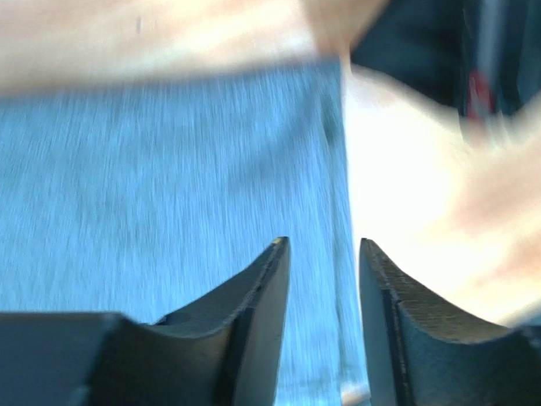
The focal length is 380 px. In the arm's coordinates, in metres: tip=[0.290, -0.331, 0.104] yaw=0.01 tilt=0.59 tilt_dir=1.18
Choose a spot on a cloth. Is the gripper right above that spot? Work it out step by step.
Cloth: at (128, 188)
Where the gripper would land: (288, 184)
Offset right in the picture: about -0.090 m
Offset up in the picture: about 0.003 m
Picture right, in the arm's axes = (cos(yaw), sin(yaw)) = (cos(0.01), sin(0.01)) = (1.000, 0.010)
Picture up, in the arm's axes = (-sin(yaw), cos(yaw)) = (-0.010, 1.000)
Move = offset right * picture right + offset up * picture up = -0.090 * (1.000, 0.010) + 0.003 * (-0.010, 1.000) = (-0.090, 0.002) m
Goal = tip + move = (0.290, -0.331) + (-0.090, 0.002) = (0.200, -0.329) m
Distance to move = sqrt((-0.090)^2 + 0.002^2) = 0.090 m
Lined up (within 0.02 m)? 0.090 >= 0.02, so no
